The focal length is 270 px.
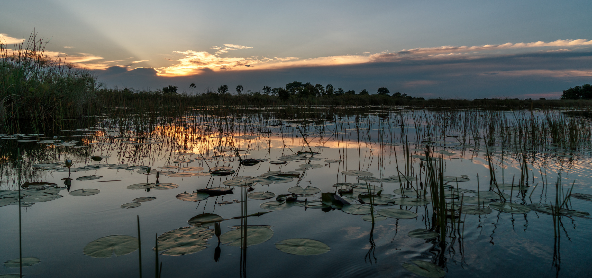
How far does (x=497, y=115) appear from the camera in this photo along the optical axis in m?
8.07

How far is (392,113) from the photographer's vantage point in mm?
13586

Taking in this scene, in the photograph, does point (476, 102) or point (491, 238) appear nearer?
point (491, 238)

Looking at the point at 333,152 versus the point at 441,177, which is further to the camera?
the point at 333,152

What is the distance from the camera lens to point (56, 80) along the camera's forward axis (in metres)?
7.03

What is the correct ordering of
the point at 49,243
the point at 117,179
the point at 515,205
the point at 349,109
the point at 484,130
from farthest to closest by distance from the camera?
the point at 349,109 → the point at 484,130 → the point at 117,179 → the point at 515,205 → the point at 49,243

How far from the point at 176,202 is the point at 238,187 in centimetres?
51

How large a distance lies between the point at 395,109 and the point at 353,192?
1629 cm

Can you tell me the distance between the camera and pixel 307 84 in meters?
39.3

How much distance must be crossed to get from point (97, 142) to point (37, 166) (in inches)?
69.7

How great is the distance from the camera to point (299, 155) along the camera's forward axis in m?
3.63

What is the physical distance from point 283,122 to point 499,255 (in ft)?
25.6

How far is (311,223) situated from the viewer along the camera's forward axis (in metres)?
1.60

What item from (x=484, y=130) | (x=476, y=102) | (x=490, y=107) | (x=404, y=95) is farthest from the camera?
(x=404, y=95)

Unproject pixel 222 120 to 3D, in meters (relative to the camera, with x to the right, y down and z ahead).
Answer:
(-2.44, -0.62, 8.79)

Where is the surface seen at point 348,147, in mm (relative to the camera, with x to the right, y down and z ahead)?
(894, 137, 4512)

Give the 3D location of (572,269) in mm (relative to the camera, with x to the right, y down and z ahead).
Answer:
(1199, 568, 1155)

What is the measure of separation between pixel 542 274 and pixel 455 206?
64 centimetres

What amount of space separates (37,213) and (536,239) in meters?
2.85

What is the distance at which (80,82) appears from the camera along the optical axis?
26.6ft

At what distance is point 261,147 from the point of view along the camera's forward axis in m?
4.42

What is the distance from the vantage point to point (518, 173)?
8.98 ft

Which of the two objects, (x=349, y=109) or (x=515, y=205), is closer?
(x=515, y=205)
